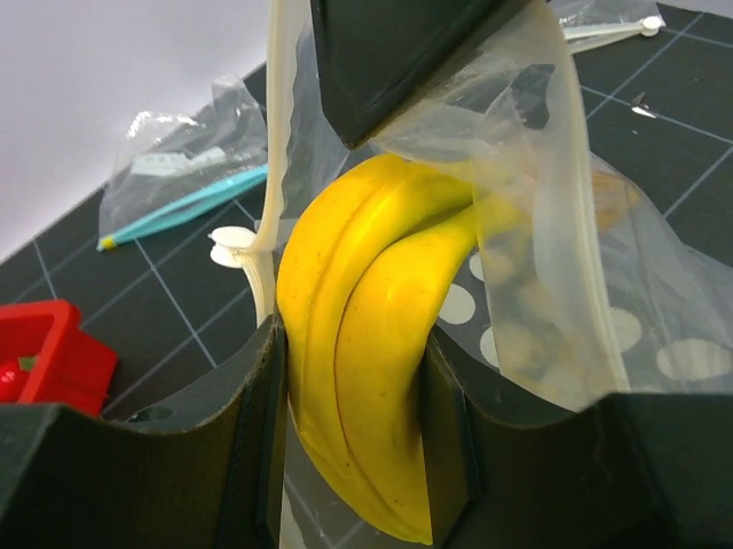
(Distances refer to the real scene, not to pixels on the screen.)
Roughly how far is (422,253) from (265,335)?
0.05 m

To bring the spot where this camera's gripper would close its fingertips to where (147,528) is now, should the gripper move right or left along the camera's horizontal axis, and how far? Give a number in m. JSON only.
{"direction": "left", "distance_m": 0.022}

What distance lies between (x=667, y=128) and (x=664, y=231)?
0.352 feet

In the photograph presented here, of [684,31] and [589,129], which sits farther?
[684,31]

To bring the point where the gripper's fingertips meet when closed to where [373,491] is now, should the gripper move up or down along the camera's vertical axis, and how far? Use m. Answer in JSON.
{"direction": "down", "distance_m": 0.046}

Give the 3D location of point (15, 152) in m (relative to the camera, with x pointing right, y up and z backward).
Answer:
(-0.403, 0.142, -0.509)

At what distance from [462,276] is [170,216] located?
31.8 centimetres

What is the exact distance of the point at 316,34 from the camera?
0.09 metres

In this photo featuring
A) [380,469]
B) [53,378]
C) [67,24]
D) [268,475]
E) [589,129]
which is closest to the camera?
[268,475]

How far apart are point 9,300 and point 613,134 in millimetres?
644

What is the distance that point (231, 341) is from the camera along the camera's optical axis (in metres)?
0.39

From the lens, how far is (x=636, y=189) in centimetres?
35.1

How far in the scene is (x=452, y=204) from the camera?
0.13 m

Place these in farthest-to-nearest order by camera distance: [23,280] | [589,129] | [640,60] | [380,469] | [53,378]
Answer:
[23,280] > [640,60] > [589,129] > [53,378] > [380,469]

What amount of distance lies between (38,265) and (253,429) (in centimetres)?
56.7

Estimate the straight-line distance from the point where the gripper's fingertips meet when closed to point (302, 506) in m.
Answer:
0.20

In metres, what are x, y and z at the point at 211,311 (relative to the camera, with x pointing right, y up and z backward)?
(-0.142, -0.032, -0.408)

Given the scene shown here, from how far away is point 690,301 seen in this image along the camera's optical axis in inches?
11.62

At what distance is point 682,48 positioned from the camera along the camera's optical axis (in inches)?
16.29

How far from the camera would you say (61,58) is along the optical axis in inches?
19.26

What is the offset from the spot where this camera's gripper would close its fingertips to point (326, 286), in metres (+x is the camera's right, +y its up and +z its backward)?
(-0.007, 0.016, 0.029)

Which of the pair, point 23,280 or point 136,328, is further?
point 23,280

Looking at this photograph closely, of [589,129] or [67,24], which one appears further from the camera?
[67,24]

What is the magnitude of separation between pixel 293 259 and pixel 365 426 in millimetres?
50

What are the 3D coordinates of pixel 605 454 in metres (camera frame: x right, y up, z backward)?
(0.022, -0.016, -0.041)

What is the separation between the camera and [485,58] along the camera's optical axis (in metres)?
0.08

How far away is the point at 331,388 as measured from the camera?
0.12 meters
